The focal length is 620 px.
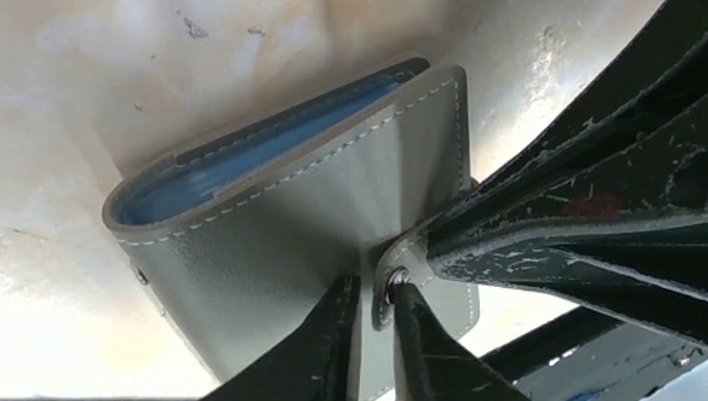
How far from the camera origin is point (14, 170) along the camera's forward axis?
0.11 metres

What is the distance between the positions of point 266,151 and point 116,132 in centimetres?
2.8

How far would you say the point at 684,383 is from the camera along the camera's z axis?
413mm

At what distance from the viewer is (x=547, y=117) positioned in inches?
6.73

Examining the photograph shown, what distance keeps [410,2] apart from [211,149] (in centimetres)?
5.0

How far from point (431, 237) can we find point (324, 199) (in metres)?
0.03

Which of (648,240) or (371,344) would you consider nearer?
(648,240)

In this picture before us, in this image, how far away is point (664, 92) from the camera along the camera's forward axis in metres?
0.10

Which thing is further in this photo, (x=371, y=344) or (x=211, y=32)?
(x=371, y=344)

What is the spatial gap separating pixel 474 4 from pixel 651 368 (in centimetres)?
30.3

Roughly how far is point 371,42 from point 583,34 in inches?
2.42

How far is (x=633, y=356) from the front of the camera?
1.085 feet

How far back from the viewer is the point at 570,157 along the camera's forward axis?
0.365 ft

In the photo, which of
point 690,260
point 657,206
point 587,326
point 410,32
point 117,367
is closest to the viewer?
point 657,206

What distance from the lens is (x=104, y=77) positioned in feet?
0.36

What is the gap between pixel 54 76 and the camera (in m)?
0.11

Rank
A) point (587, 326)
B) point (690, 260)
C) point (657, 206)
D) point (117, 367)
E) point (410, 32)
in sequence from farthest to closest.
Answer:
point (587, 326)
point (117, 367)
point (410, 32)
point (690, 260)
point (657, 206)

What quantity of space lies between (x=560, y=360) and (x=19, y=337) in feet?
0.78

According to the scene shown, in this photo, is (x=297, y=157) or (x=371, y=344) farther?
(x=371, y=344)

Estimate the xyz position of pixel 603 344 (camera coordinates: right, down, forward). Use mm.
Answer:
(126, 73, 305)

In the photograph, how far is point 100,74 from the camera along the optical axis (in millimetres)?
110

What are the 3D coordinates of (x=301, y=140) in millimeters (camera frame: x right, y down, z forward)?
(-10, -12, 123)

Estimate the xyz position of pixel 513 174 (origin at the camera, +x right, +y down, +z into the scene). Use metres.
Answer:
(0.032, -0.005, 0.124)
